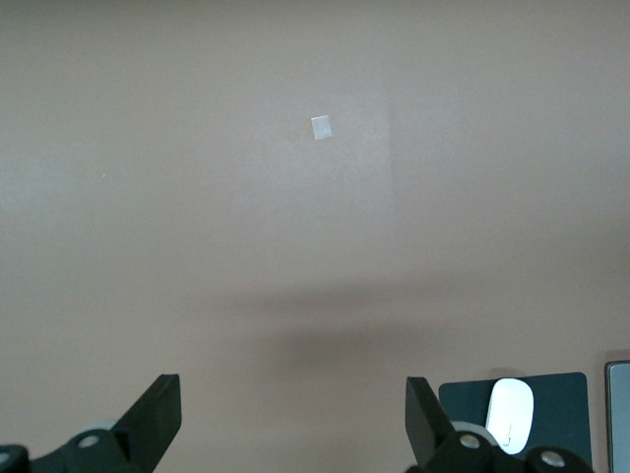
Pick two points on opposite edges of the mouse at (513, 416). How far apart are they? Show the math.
True size ≈ 6.2 cm
Endpoints: (487, 412), (532, 419)
Size in the image = √((532 - 487)² + (419 - 412)²) = 46 px
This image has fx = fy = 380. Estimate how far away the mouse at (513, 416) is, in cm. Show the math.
Depth = focal length × true size / size in the image = 380 × 6.2 / 46 = 51.2 cm
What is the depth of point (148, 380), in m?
0.578
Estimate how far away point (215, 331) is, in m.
0.563
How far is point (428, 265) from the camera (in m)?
0.533
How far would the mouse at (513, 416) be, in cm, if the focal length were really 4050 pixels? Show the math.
Depth = focal length × true size / size in the image = 4050 × 6.2 / 46 = 545.9 cm
